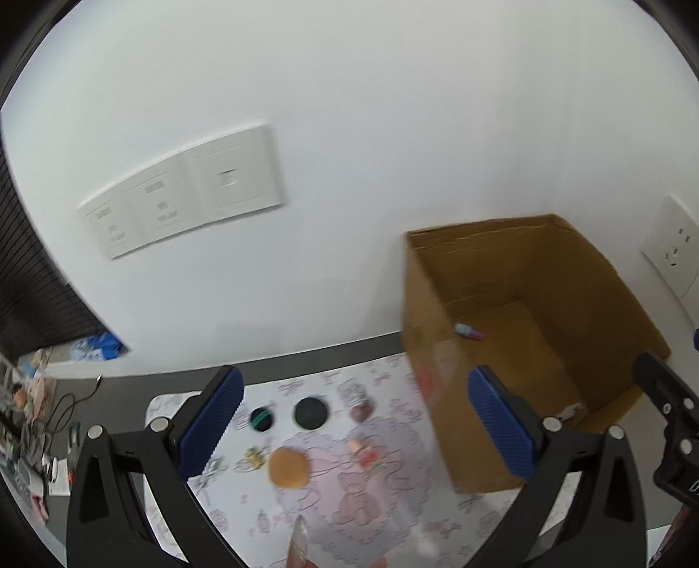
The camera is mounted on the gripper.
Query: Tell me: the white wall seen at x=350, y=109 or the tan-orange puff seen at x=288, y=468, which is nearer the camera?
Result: Should be the white wall.
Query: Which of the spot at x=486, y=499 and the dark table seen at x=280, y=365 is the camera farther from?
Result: The dark table seen at x=280, y=365 is farther.
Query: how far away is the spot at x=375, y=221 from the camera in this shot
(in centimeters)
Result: Roughly 30 cm.
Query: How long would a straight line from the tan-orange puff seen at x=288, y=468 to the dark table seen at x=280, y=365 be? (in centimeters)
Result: It comes to 18 cm.
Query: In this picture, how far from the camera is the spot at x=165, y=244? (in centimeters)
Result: 25 cm or so.
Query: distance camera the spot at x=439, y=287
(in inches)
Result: It's roughly 15 in from the lens.
